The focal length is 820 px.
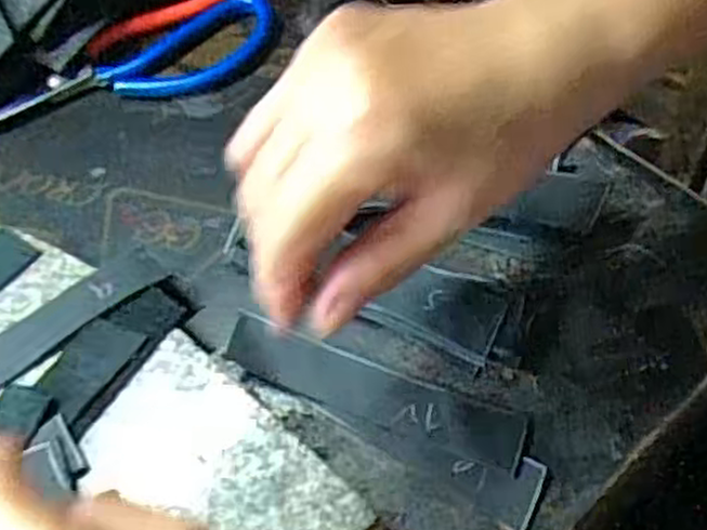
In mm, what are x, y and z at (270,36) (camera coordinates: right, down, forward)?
(-46, -126, 454)

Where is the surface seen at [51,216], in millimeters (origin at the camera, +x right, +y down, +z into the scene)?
(-149, -24, 410)

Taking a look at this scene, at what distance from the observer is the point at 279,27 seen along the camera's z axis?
0.457m

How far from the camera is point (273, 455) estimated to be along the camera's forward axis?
11.76 inches

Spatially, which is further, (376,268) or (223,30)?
(223,30)

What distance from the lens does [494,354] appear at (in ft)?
1.039

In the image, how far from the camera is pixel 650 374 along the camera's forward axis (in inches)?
12.26

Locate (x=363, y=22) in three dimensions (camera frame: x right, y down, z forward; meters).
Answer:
(0.003, -0.072, 0.242)

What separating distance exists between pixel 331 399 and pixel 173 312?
76 mm

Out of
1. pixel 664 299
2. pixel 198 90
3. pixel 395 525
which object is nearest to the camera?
pixel 395 525

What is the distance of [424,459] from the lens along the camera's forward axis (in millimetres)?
306

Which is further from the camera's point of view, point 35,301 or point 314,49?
point 35,301

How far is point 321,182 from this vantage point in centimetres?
22.1

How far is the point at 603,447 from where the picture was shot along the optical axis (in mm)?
297

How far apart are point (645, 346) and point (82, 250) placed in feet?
0.849

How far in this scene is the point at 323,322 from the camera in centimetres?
24.8

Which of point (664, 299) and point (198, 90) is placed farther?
point (198, 90)

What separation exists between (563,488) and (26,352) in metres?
0.218

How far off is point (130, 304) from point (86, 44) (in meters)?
0.186

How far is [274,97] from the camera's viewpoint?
0.821ft

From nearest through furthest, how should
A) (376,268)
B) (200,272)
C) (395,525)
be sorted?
(376,268)
(395,525)
(200,272)

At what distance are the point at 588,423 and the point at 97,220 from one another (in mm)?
248

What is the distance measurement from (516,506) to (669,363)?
0.084m
